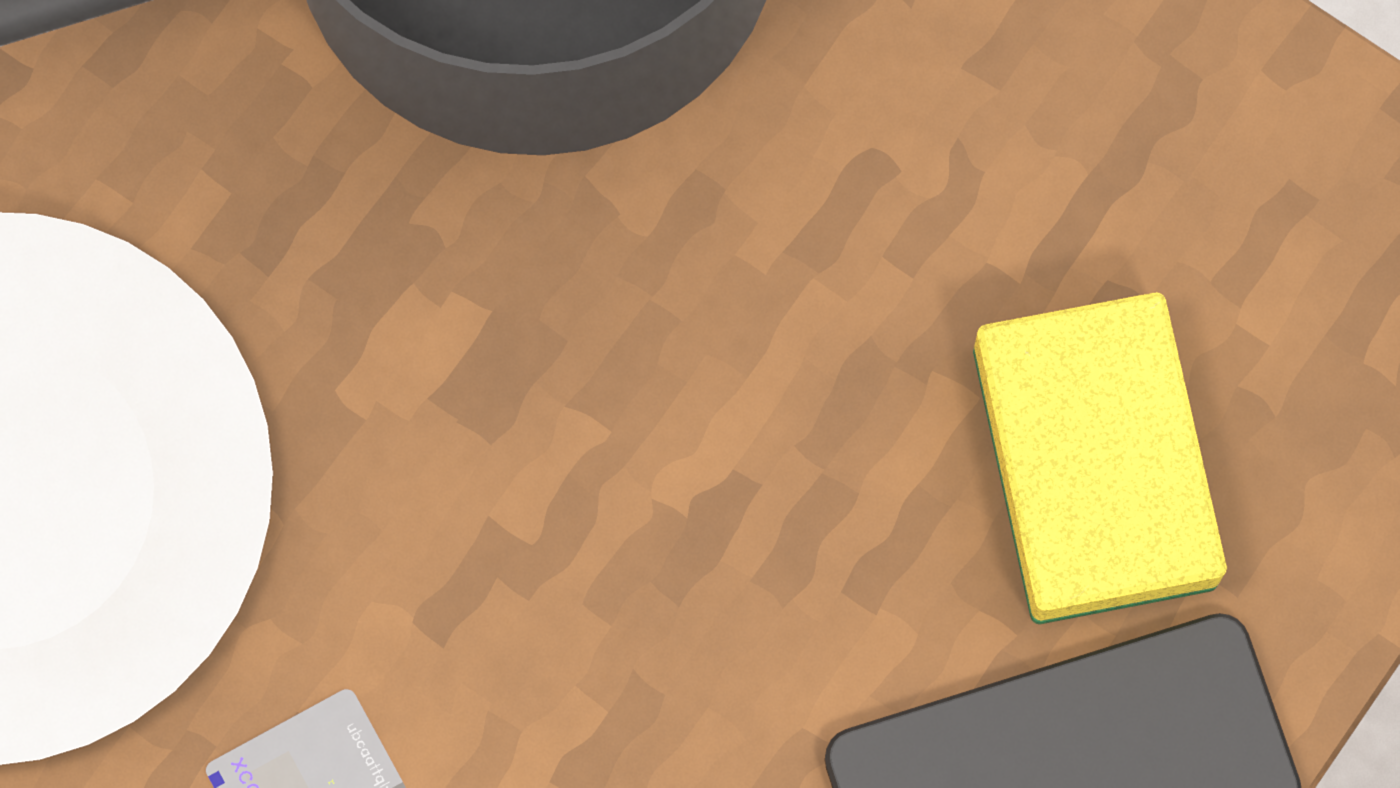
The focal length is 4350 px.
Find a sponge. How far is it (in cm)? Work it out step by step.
Pixel: (1098, 458)
Edge pixels: (1067, 309), (1131, 606)
Span in the image = sqrt((1131 - 1067)^2 + (606 - 309)^2) = 304 px
Actual span: about 9.9 cm
Depth = focal length * actual span / span in the image = 4350 * 9.9 / 304 = 141.7 cm
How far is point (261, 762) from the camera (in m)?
1.403
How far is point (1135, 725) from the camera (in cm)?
139.8
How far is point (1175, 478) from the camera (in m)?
1.398
